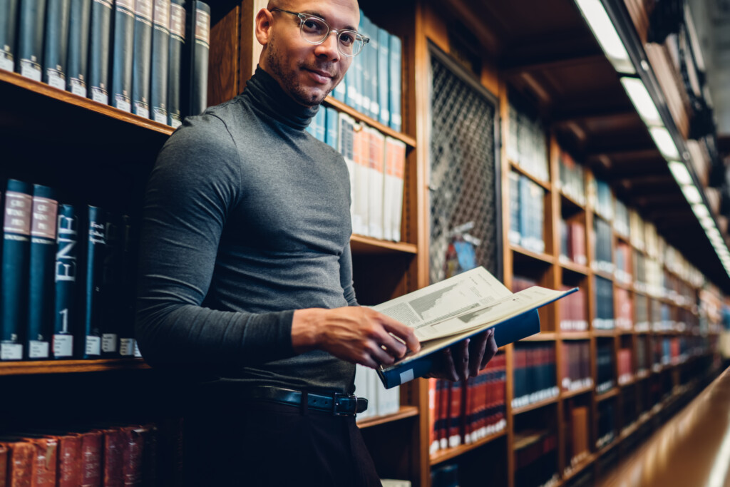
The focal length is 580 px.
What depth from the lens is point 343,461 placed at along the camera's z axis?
1.02 m

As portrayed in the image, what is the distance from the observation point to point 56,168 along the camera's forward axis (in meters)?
1.21

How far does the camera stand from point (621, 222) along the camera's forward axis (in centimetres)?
514

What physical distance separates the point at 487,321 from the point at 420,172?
110cm

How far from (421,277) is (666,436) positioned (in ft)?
4.75

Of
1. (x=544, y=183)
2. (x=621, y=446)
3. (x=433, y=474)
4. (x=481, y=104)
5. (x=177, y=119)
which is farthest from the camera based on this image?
(x=621, y=446)

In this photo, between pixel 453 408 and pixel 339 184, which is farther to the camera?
pixel 453 408

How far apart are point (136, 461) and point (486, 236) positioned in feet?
5.88

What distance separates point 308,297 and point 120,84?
52 cm

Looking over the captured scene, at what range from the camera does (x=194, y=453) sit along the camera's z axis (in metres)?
0.96

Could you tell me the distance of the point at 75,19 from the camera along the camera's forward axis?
3.25 ft

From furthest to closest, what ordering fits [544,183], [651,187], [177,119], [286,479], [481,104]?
[651,187] > [544,183] > [481,104] > [177,119] > [286,479]

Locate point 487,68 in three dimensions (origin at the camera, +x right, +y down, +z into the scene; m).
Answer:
(0.54, -0.78, 2.57)

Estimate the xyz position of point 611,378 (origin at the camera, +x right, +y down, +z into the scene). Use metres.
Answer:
(1.84, 1.01, 4.32)

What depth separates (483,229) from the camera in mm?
2490

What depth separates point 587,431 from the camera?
146 inches

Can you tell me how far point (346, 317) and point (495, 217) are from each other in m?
1.83

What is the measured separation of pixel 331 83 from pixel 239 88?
0.27 m

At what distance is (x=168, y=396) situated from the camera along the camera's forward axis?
4.36ft

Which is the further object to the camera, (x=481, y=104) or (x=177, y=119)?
(x=481, y=104)

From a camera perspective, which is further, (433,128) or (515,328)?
(433,128)

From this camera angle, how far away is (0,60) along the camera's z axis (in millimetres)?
883

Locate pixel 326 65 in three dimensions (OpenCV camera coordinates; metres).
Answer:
(-0.07, -0.33, 1.08)
